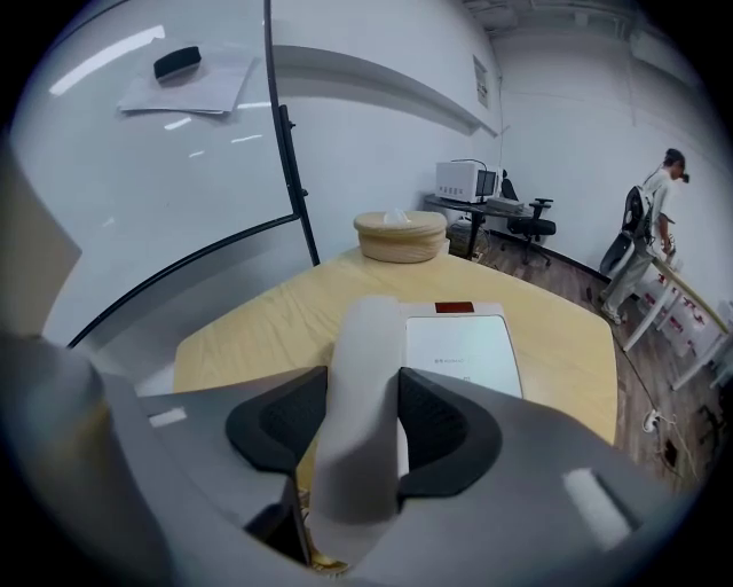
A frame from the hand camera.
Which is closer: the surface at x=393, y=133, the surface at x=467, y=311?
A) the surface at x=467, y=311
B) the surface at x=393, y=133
A
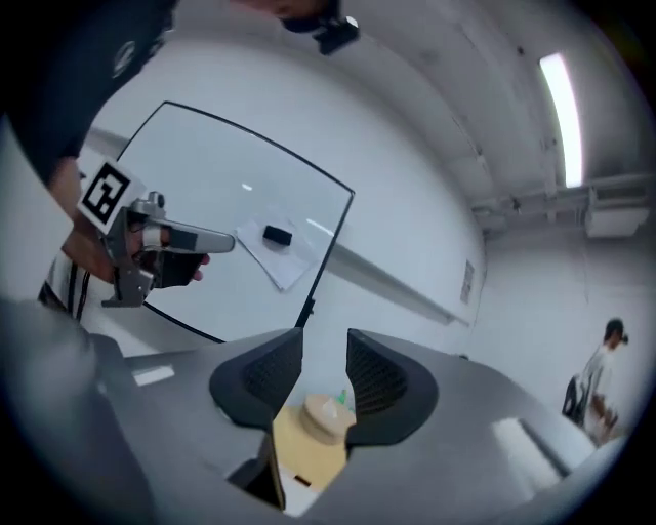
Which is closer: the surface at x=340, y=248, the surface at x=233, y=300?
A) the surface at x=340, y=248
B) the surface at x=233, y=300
B
